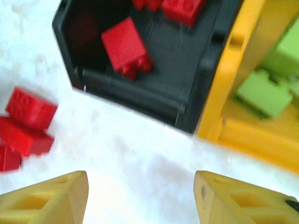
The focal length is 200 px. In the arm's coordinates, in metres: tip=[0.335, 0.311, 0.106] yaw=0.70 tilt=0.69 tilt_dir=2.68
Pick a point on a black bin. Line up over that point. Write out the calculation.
Black bin: at (130, 99)
Going straight down, the gripper lands at: (172, 161)
Gap right in the picture ≈ -0.024 m
Gap up in the picture ≈ 0.050 m
Picture right, in the arm's axes = (cos(yaw), sin(yaw)) = (cos(0.70), sin(0.70)) = (0.765, 0.644)
Picture up, in the arm's axes = (-sin(yaw), cos(yaw)) = (-0.644, 0.765)
Move = gap right · picture right + gap up · picture up = -0.024 · (0.765, 0.644) + 0.050 · (-0.644, 0.765) = (-0.051, 0.023) m
New position = tip + move = (0.335, 0.311) + (-0.051, 0.023) = (0.284, 0.334) m
Length of the move = √((-0.051)² + 0.023²) = 0.056 m
Lined up before the move (within 0.02 m)? 0.056 ≥ 0.02, so no
